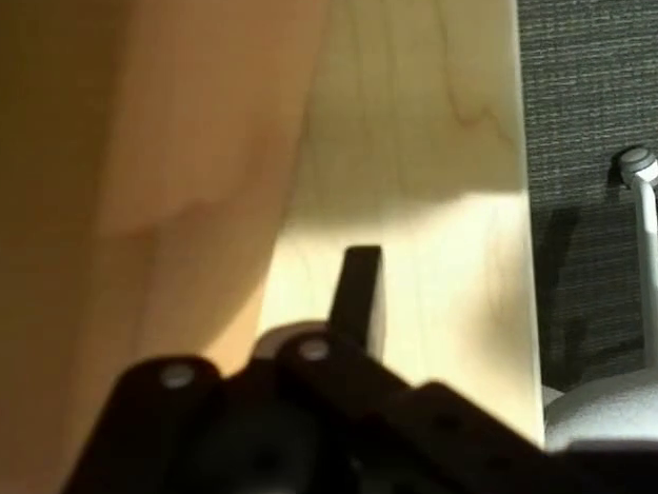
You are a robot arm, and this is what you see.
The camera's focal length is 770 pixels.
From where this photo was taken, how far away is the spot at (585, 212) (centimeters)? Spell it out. one hundred six centimetres
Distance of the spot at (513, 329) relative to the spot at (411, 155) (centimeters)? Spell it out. seven centimetres
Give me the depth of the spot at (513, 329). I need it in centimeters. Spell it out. twenty-three centimetres
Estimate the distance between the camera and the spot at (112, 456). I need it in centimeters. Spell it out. ten centimetres
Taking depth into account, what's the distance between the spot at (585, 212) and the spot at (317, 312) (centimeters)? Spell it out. ninety-two centimetres
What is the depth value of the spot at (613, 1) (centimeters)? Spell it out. ninety-four centimetres
